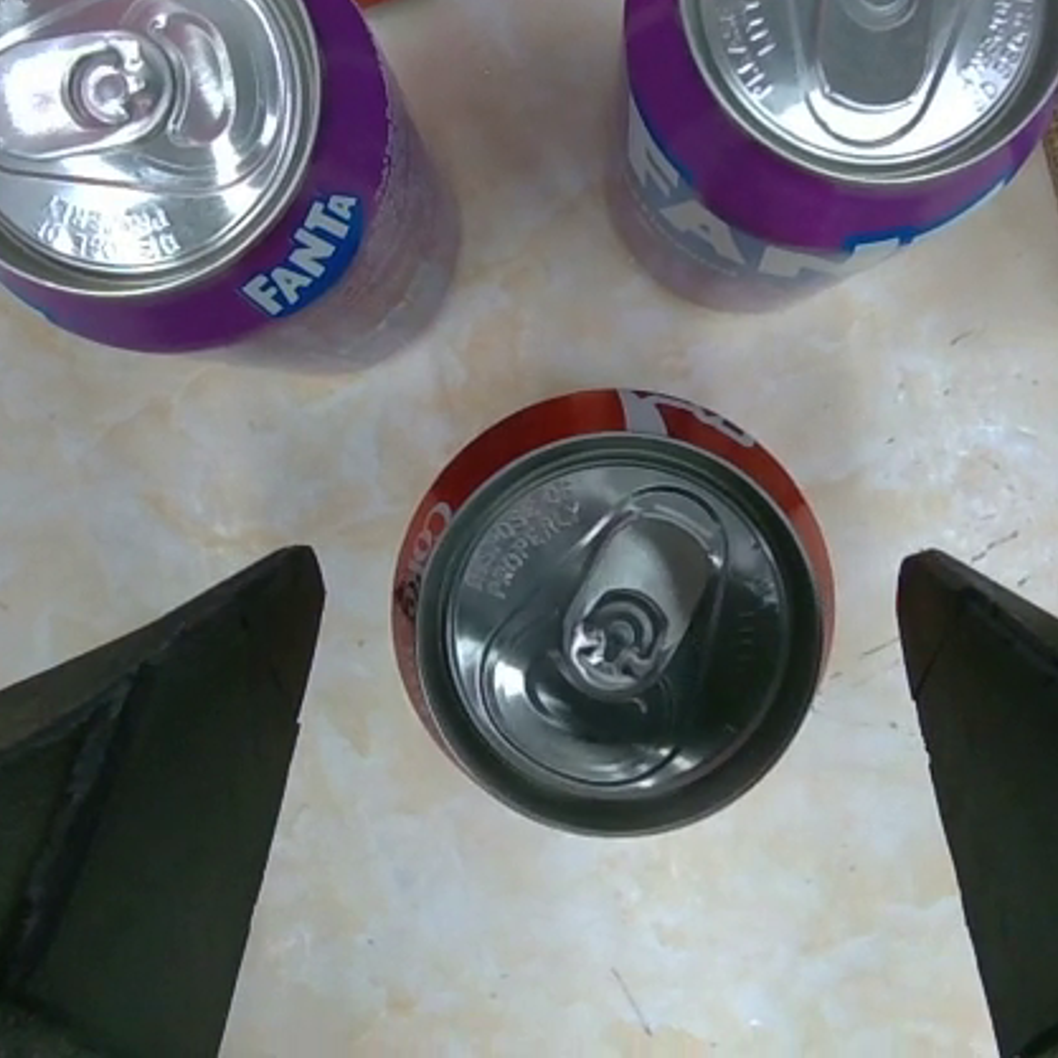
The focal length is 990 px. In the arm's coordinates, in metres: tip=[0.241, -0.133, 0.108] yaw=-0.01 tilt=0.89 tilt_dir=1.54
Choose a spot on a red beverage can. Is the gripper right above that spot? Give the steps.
Red beverage can: at (617, 577)
Spot straight below the gripper: (610, 578)
Offset right in the image ≈ 0.000 m
Offset up in the image ≈ 0.003 m
Image right, in the arm's axes = (cos(yaw), sin(yaw)) = (cos(-0.01), sin(-0.01)) = (1.000, -0.010)
Image up, in the arm's axes = (-sin(yaw), cos(yaw)) = (0.010, 1.000)
Move = offset right × image right + offset up × image up = 0.000 × (1.000, -0.010) + 0.003 × (0.010, 1.000) = (0.000, 0.003) m
Goal = tip + move = (0.241, -0.133) + (0.000, 0.003) = (0.241, -0.130) m
Length of the move = √(0.000² + 0.003²) = 0.003 m
Lined up (within 0.02 m)? 0.003 < 0.02, so yes
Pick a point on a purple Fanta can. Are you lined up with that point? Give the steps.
Purple Fanta can: at (853, 11)
Spot straight below the gripper: (610, 578)
Offset right in the image ≈ 0.031 m
Offset up in the image ≈ 0.076 m
Image right, in the arm's axes = (cos(yaw), sin(yaw)) = (cos(-0.01), sin(-0.01)) = (1.000, -0.010)
Image up, in the arm's axes = (-sin(yaw), cos(yaw)) = (0.010, 1.000)
Move = offset right × image right + offset up × image up = 0.031 × (1.000, -0.010) + 0.076 × (0.010, 1.000) = (0.032, 0.076) m
Goal = tip + move = (0.241, -0.133) + (0.032, 0.076) = (0.273, -0.057) m
Length of the move = √(0.032² + 0.076²) = 0.082 m
Lined up (within 0.02 m)? 0.082 ≥ 0.02, so no
